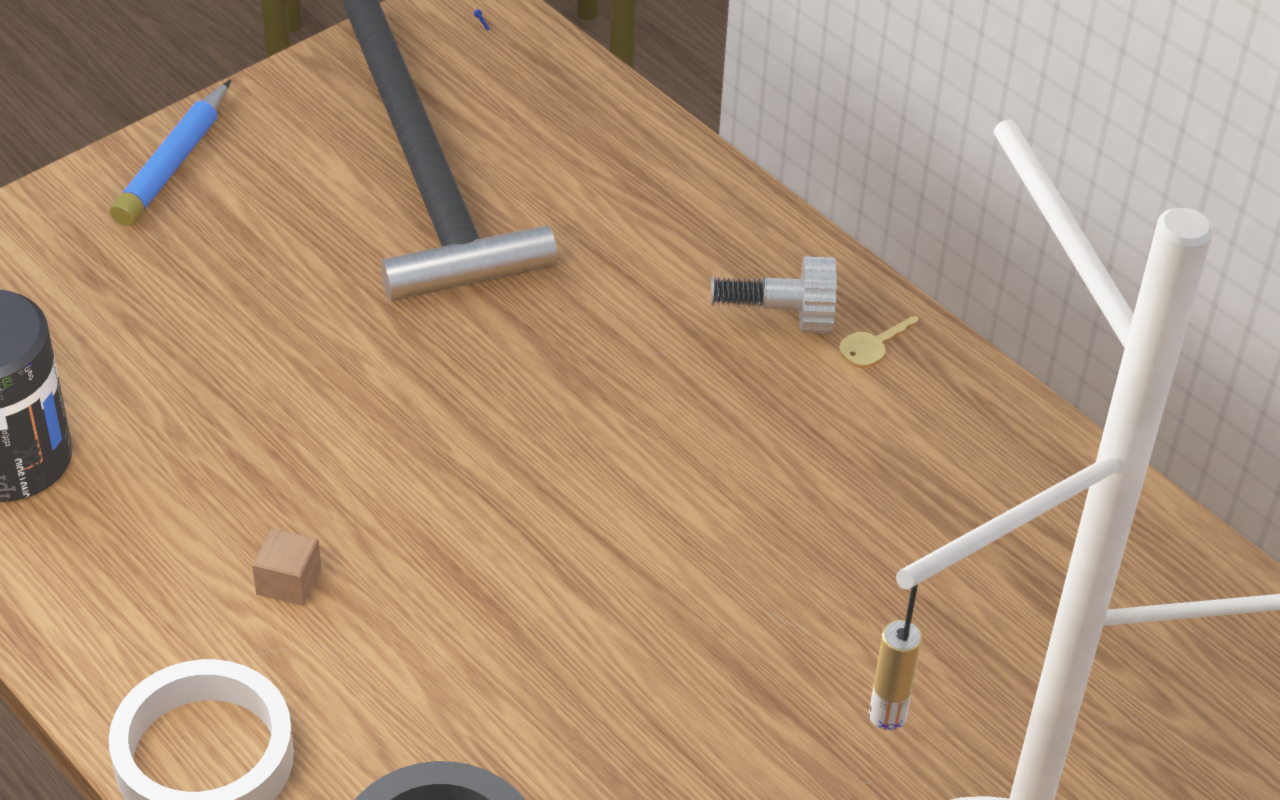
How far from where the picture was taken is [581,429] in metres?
1.499

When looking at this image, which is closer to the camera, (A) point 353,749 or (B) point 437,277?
(A) point 353,749

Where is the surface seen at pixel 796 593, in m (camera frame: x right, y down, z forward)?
(0.090, 0.111, 1.418)

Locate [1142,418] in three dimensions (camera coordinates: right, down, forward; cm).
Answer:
(19.7, 0.7, 96.7)

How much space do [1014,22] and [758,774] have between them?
71.7 cm

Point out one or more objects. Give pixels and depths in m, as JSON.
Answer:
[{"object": "battery", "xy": [894, 676], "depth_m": 0.900}, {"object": "hammer", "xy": [436, 184], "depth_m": 1.607}]

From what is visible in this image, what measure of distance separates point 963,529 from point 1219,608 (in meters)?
0.407

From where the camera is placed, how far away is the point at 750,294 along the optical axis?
1544 mm

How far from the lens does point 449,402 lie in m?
1.510

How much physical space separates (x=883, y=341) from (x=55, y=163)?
56.5cm

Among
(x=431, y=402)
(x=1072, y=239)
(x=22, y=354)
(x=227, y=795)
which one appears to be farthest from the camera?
(x=431, y=402)

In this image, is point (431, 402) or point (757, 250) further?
point (757, 250)

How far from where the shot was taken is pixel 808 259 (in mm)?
1541

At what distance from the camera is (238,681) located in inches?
52.54

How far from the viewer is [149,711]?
1334 mm

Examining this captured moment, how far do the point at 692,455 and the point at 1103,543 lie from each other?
1.613 ft

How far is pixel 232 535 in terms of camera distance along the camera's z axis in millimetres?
1433

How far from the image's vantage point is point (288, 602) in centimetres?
140.0
